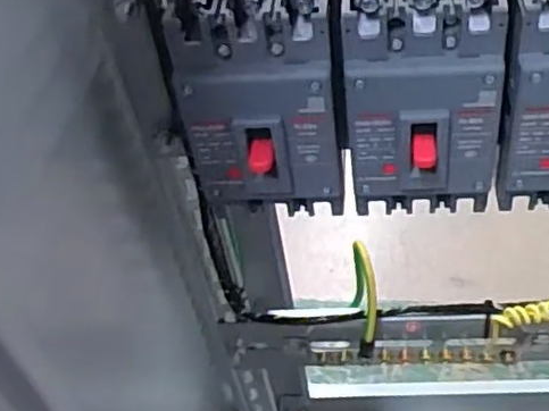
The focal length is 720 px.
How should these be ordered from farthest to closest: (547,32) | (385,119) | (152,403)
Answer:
1. (152,403)
2. (385,119)
3. (547,32)

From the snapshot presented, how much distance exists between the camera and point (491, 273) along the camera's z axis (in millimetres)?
1154

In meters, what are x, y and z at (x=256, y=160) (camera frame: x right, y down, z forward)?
(-0.008, -0.022, 0.362)

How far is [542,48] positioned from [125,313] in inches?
12.12

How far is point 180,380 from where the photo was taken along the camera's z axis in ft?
1.863

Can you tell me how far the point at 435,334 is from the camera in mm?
603

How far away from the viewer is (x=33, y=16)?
1.173ft

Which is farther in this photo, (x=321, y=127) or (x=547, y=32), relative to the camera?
(x=321, y=127)

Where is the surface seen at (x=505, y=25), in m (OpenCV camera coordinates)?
(0.106, -0.082, 0.321)

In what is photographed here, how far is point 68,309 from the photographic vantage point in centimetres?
41.3

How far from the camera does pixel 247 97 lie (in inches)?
13.79

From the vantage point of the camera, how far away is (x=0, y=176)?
1.058ft

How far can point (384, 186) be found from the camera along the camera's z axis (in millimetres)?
383

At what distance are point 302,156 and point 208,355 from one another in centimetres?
31.5

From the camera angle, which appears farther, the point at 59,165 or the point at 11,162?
the point at 59,165

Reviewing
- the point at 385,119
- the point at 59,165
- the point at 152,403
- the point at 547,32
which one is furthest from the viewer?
the point at 152,403

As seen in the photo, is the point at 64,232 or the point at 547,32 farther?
the point at 64,232

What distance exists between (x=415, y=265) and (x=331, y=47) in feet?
2.874

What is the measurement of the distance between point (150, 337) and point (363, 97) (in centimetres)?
26.2

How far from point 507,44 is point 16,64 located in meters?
0.222

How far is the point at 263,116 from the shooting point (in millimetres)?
353

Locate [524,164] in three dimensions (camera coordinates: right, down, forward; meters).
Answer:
(0.130, -0.022, 0.365)

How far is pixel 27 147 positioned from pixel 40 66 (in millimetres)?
42
